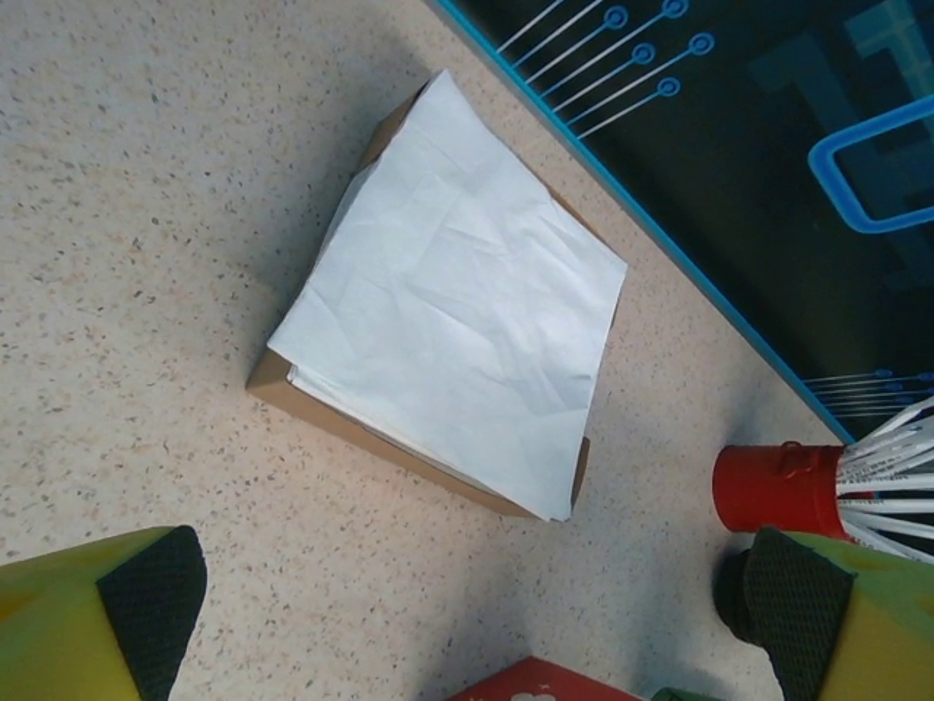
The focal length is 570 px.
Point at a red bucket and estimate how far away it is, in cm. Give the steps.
Location: (782, 488)
Edge pixels: (712, 483), (836, 492)
Span in pixels = √((836 - 712)² + (492 - 483)²) = 124 px
Physical span ≈ 11.2 cm
Depth = focal length · physical span / span in pixels = 570 · 11.2 / 124 = 51.5 cm
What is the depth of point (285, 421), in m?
0.318
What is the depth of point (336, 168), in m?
0.360
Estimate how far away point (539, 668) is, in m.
0.383
